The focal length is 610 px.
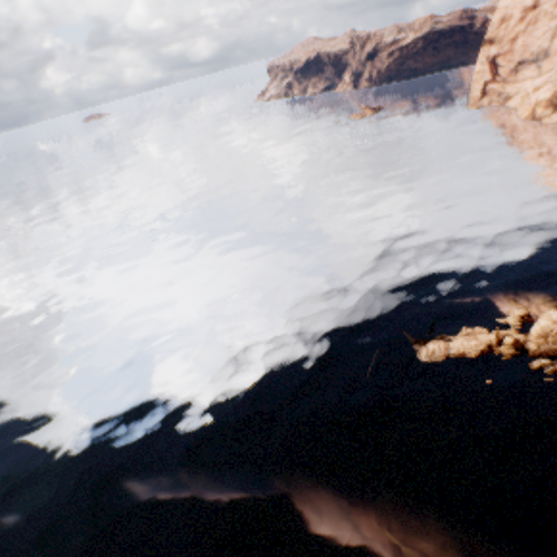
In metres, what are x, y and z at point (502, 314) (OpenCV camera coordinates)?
(17.75, 2.85, 48.21)

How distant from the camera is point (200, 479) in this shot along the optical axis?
39723 millimetres

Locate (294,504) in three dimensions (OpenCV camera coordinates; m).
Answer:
(0.98, 13.06, 35.40)

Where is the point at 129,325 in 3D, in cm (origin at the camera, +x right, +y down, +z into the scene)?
(-1583, 508, 6603)

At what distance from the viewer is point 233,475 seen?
39.2 metres

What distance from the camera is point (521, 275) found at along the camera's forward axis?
2089 inches

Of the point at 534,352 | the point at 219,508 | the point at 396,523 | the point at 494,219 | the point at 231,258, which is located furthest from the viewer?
the point at 231,258

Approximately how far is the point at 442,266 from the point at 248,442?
90.9ft

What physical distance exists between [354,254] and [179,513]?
123ft

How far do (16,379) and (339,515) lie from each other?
40.3 metres

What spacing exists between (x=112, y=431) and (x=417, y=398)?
23.5 metres

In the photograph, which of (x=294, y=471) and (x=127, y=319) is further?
(x=127, y=319)

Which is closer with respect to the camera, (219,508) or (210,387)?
(219,508)

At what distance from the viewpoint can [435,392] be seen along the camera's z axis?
41369mm

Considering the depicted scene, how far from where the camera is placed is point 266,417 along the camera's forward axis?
44.0m

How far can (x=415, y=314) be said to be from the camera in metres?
51.8

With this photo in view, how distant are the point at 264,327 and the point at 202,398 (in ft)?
35.8

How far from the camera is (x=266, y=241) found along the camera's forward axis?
79654 mm

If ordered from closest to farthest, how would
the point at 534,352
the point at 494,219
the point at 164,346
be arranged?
the point at 534,352 < the point at 164,346 < the point at 494,219

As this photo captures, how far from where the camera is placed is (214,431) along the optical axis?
44.2m

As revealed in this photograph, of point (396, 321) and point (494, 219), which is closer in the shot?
point (396, 321)

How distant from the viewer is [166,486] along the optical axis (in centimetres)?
3996

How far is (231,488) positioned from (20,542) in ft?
45.3
